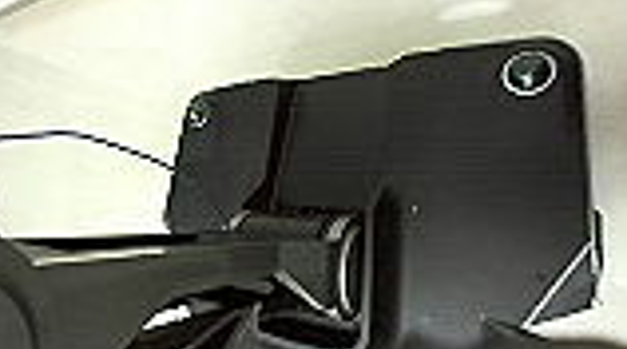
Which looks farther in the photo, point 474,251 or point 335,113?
point 335,113

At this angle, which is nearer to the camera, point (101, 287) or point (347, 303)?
point (101, 287)

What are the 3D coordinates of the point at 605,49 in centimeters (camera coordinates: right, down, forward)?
(50.3, -21.6, 61.5)

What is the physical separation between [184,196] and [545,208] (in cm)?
56.4

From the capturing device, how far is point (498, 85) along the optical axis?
17.11 inches

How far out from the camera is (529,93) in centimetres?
41.6

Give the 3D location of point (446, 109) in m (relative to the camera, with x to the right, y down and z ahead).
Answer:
(0.170, -0.084, 0.456)

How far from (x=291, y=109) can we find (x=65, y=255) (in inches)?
18.88

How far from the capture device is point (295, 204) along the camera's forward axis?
57.6cm

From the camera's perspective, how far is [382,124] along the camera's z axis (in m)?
0.532

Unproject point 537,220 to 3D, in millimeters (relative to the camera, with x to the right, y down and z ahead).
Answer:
(248, 51, 397)

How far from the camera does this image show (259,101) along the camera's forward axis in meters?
0.626

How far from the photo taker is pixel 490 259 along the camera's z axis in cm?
40.9

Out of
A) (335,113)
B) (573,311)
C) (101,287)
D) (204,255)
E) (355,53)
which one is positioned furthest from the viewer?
(355,53)

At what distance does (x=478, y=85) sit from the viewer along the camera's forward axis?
44.4 centimetres

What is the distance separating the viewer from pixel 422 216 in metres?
0.444

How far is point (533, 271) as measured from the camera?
0.388m

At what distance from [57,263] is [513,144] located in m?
0.441

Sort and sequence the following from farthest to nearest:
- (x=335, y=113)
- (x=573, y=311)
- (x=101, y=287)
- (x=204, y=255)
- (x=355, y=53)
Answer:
(x=355, y=53), (x=335, y=113), (x=573, y=311), (x=204, y=255), (x=101, y=287)

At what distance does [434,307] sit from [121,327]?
34.2cm

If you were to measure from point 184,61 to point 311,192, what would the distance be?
2.567ft

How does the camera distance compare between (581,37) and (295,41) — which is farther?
(295,41)

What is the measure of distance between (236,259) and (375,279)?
219 mm
